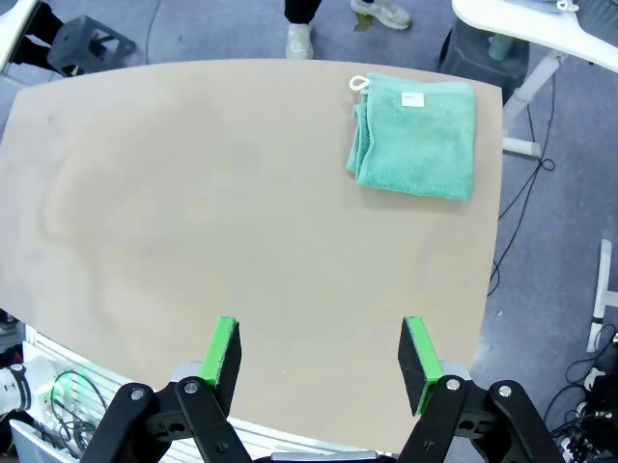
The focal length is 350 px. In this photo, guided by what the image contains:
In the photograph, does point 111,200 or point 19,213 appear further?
point 19,213

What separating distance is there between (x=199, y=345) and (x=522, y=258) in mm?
1279

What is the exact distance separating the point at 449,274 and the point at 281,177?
0.285 meters

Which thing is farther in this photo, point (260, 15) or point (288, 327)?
point (260, 15)

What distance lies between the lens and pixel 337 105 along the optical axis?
1.690ft

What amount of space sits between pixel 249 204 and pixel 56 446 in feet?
3.234

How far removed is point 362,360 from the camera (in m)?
0.485

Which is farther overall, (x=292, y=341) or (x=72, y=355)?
(x=72, y=355)

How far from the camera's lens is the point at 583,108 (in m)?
1.218

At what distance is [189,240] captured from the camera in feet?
1.783

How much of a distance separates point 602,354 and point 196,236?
172.5 cm

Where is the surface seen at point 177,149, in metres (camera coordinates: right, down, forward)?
(-0.228, -0.153, 0.559)

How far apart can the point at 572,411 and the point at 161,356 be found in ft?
5.563

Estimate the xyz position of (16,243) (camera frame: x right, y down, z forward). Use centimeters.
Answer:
(-71.3, 1.3, 63.6)

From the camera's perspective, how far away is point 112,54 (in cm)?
166.7

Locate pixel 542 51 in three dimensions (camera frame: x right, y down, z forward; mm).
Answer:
(1106, -891, 1233)

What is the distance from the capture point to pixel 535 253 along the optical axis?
1243 millimetres

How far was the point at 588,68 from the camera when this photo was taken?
1213 mm

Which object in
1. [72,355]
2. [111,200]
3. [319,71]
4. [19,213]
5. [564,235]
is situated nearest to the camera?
[319,71]

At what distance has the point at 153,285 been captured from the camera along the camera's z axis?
55.2 centimetres

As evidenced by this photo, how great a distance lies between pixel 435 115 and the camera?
45.5cm

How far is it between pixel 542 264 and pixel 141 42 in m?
2.365

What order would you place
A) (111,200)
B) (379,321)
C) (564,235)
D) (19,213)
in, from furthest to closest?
1. (564,235)
2. (19,213)
3. (111,200)
4. (379,321)
